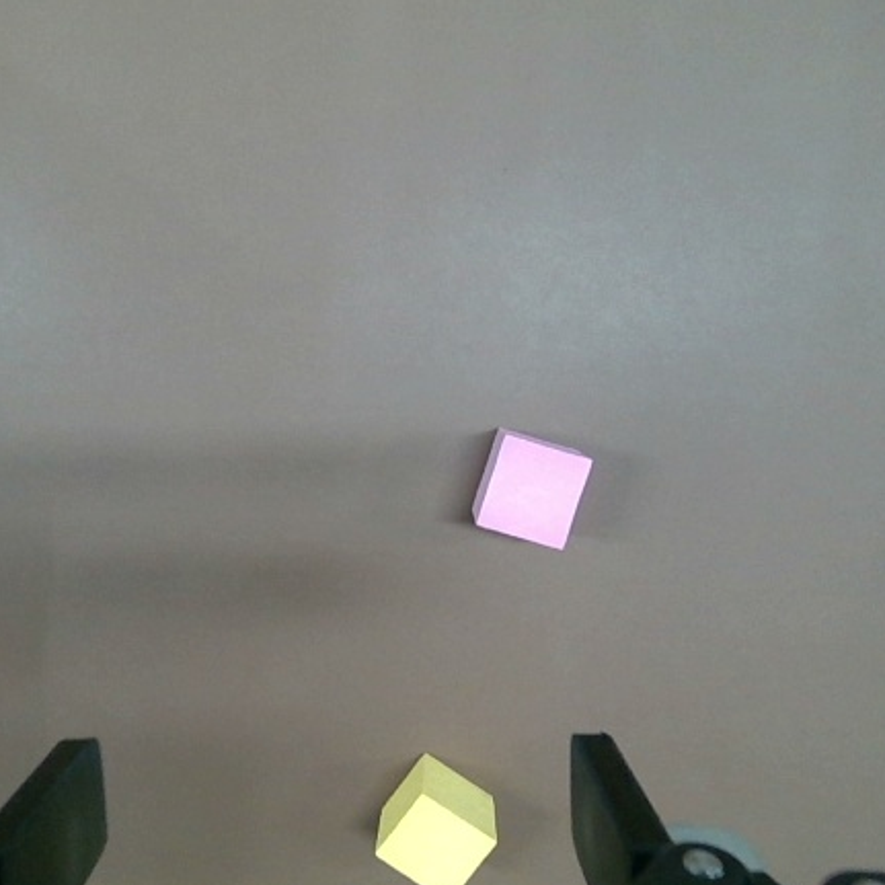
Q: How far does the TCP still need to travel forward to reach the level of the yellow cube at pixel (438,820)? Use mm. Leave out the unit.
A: 357
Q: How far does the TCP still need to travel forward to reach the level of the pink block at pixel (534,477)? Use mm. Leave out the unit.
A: 347
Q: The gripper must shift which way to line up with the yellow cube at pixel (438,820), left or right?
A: right
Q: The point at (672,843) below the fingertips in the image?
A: yes
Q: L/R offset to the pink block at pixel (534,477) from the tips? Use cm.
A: right 10.6
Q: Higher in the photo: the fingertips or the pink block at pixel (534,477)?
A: the pink block at pixel (534,477)
